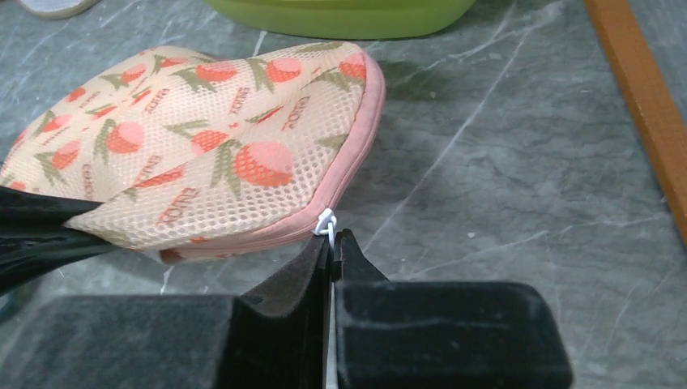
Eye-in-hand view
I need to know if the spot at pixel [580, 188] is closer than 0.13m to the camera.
No
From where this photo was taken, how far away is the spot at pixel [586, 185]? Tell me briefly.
The spot at pixel [586, 185] appears at a camera distance of 226mm.
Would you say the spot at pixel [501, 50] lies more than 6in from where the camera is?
Yes
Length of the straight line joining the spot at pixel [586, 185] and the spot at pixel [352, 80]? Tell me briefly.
Between the spot at pixel [586, 185] and the spot at pixel [352, 80], the distance is 171mm.
